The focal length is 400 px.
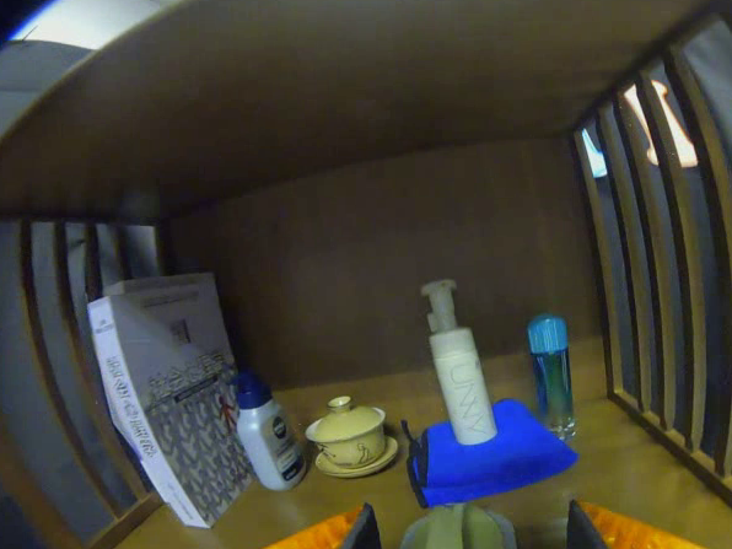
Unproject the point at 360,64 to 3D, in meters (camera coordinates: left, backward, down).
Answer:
(0.015, -0.246, -0.168)

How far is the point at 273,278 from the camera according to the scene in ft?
1.620

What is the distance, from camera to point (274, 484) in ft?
1.121

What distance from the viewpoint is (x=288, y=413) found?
0.485 m

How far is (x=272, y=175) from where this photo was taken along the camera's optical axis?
0.454 meters

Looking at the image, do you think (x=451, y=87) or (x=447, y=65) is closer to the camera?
(x=447, y=65)

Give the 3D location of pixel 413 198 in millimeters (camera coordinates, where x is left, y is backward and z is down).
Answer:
(-51, -457, -101)

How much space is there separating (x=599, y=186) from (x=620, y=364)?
230 millimetres

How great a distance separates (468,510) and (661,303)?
22.6 cm

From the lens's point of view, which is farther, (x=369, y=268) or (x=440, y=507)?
(x=369, y=268)

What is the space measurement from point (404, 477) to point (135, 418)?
25.6 cm

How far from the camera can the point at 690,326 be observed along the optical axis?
0.207 m

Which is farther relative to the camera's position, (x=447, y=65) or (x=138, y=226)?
(x=138, y=226)

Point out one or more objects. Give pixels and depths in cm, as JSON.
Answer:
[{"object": "small lidded cup", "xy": [348, 437], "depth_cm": 33.5}, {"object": "pump bottle", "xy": [461, 376], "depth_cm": 35.4}, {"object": "folded blue cloth", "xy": [485, 455], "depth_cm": 30.7}, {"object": "wooden desk", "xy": [626, 473], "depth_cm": 22.8}]

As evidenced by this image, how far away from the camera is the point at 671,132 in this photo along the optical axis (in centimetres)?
20.3

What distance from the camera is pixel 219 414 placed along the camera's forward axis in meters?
0.380

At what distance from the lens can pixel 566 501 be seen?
0.724 feet

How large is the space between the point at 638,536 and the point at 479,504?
0.680 feet
